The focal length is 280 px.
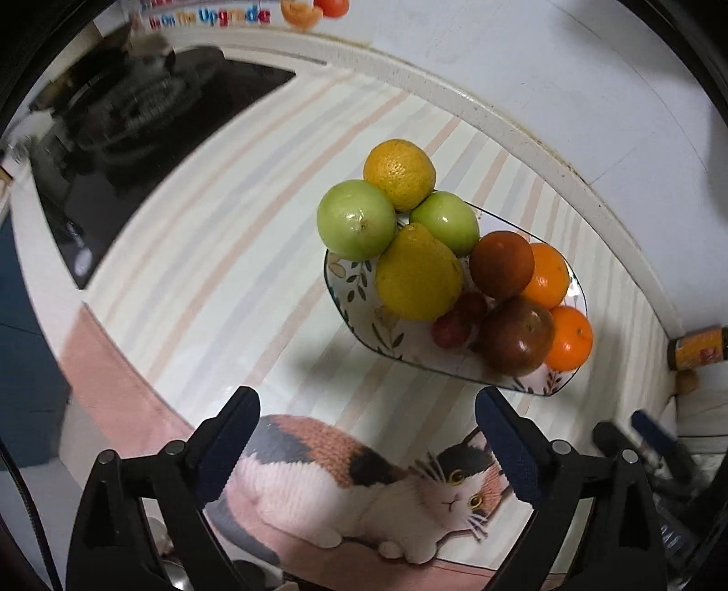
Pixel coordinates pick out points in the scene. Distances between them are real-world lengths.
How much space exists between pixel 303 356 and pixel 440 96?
1.188ft

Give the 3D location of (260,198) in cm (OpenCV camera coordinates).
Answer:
(-9.9, -10.4, 23.5)

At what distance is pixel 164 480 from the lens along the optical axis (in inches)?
1.96

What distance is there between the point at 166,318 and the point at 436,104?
0.410 metres

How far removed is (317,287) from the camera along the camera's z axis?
0.737 feet

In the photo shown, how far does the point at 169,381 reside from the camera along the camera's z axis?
188 mm

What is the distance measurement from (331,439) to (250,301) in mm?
128

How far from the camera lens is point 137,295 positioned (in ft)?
0.647

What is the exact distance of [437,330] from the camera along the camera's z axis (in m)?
0.218

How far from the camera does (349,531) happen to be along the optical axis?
182 mm

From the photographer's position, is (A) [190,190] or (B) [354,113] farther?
(B) [354,113]

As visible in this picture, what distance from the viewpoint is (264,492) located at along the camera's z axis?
18.0cm

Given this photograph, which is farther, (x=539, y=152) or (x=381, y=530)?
(x=539, y=152)

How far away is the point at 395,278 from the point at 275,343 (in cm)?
10.7

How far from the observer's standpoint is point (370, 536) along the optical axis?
7.19 inches

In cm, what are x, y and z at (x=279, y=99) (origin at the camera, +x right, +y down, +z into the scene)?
(-11.0, -26.6, 26.9)

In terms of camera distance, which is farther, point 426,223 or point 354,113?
point 354,113

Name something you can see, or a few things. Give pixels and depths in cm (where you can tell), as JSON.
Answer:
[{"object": "striped mat", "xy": [204, 255], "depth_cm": 21.6}, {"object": "black stove", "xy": [132, 122]}, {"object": "patterned oval plate", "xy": [351, 295], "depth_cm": 21.0}, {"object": "yellow lemon", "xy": [416, 273], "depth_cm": 17.0}, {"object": "small bottle", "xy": [698, 348]}]
